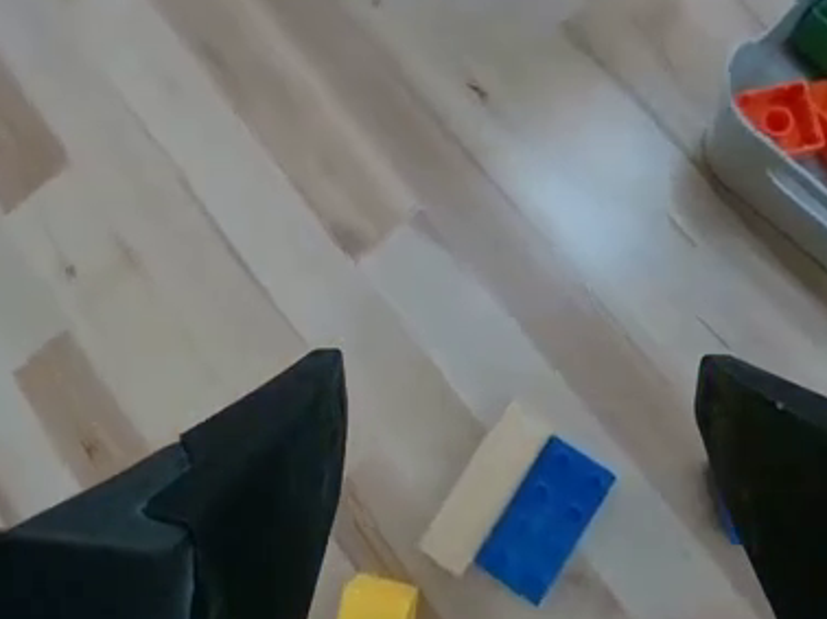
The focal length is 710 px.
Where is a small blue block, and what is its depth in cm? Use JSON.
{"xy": [565, 486], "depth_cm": 30.4}
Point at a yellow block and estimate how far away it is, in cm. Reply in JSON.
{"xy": [379, 598], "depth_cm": 30.2}
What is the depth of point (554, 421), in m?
0.326
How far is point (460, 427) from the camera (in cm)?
33.2
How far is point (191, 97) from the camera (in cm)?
38.0
